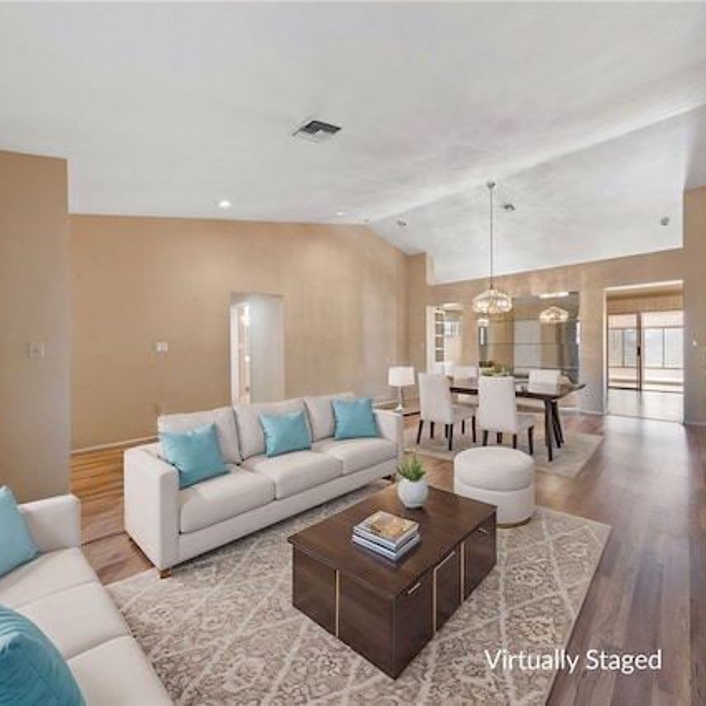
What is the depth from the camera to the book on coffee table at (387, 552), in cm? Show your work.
Edge pixels: (352, 542), (419, 541)
True size across the view ≈ 32.8 cm
Apparent size = √((419 - 352)² + (542 - 541)²) = 67 px
Focal length ≈ 390 px
Distance from the camera = focal length · true size / apparent size = 390 · 32.8 / 67 = 190.9 cm
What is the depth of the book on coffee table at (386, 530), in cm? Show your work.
Edge pixels: (359, 522), (411, 539)
True size across the view ≈ 27.1 cm
Apparent size = √((411 - 359)² + (539 - 522)²) = 55 px
Distance from the camera = focal length · true size / apparent size = 390 · 27.1 / 55 = 192.2 cm
